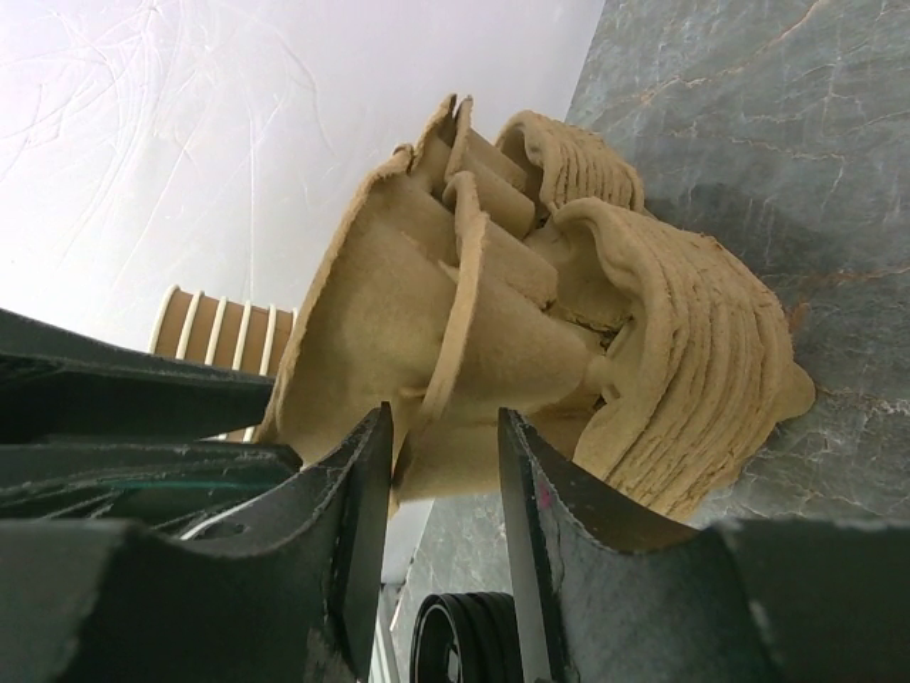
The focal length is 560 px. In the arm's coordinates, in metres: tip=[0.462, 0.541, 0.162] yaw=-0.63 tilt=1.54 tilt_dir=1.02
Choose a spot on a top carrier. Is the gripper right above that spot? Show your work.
Top carrier: at (427, 327)
Spot straight below the gripper: (445, 420)
Gap right in the image ≈ 0.019 m, after correcting for the viewing angle (in raw pixels, the point is left of the landing spot)
Gap up in the image ≈ 0.013 m
Image right, in the arm's axes = (cos(yaw), sin(yaw)) = (cos(-0.63), sin(-0.63)) = (0.808, -0.589)
Image up, in the arm's axes = (-sin(yaw), cos(yaw)) = (0.589, 0.808)
Move = gap right × image right + gap up × image up = 0.019 × (0.808, -0.589) + 0.013 × (0.589, 0.808) = (0.023, -0.001) m
New position = tip + move = (0.462, 0.541) + (0.023, -0.001) = (0.485, 0.540) m
Distance to move = √(0.023² + (-0.001)²) = 0.023 m
Lined up (within 0.02 m)? 0.023 ≥ 0.02, so no
